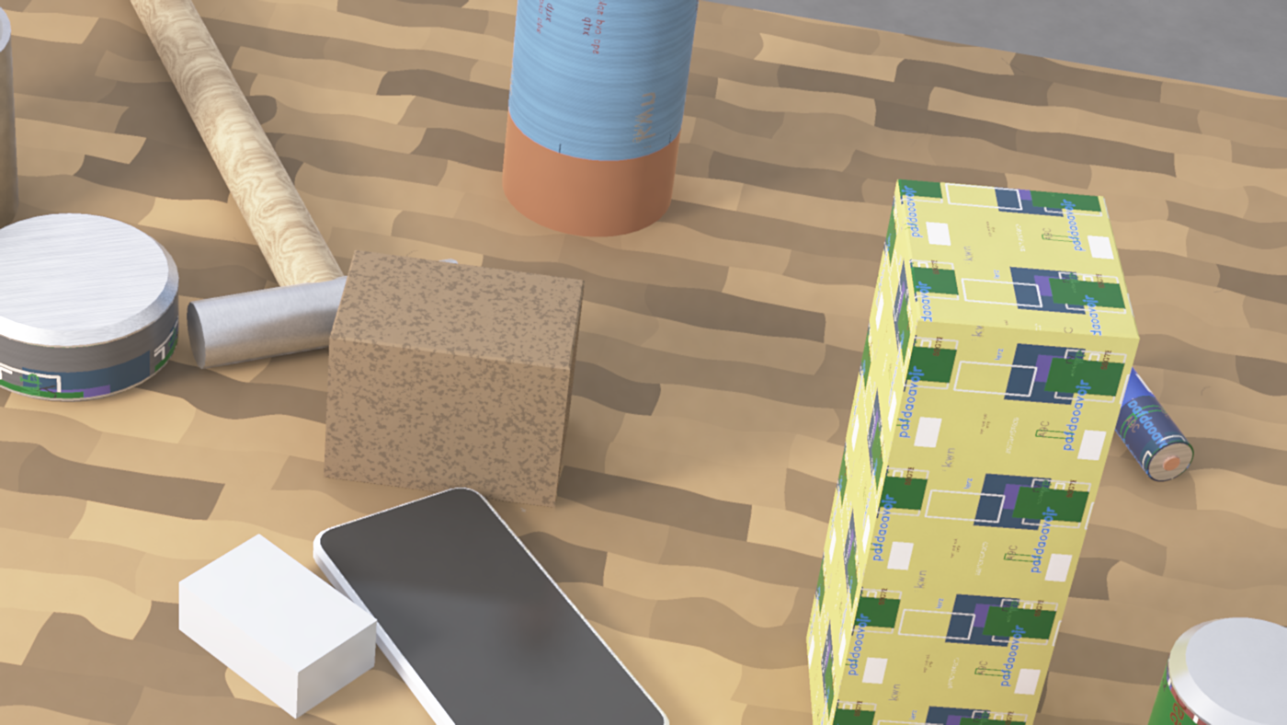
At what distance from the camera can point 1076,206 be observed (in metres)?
0.846

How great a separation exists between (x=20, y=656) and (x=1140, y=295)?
1.686 feet

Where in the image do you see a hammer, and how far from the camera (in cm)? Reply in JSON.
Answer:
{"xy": [258, 201], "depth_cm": 111.4}

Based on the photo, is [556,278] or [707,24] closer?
[556,278]

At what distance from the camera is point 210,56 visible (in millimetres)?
1193

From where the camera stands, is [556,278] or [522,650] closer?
[522,650]

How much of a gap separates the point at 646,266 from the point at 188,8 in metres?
0.255

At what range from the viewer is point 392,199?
116.5cm

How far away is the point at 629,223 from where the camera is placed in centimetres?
116.0

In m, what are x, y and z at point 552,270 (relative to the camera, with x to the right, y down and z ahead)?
(-0.039, -0.039, 1.136)

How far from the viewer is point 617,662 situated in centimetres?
94.1

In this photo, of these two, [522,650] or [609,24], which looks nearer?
[522,650]

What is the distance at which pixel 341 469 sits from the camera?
1011mm

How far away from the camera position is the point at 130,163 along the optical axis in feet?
3.823

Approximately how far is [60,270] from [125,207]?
4.03 inches

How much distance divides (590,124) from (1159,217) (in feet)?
0.909

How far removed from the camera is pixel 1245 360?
1138 millimetres

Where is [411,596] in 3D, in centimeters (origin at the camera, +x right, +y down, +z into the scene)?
(-8.3, 8.4, 95.7)
